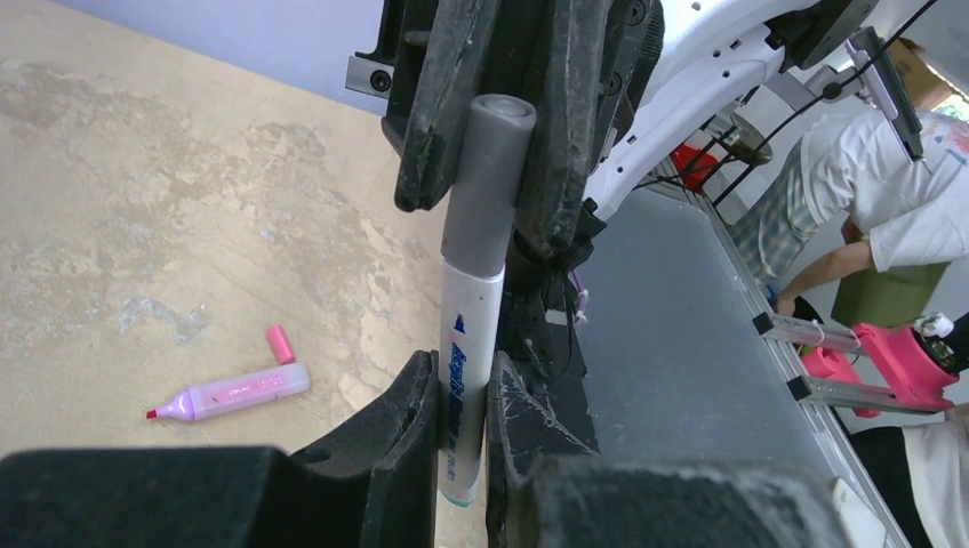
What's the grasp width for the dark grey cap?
Looks like 0.4in.
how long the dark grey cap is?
My estimate is 1.3in.
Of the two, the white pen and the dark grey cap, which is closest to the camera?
the dark grey cap
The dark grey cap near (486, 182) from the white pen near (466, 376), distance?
It's about 1.9in.
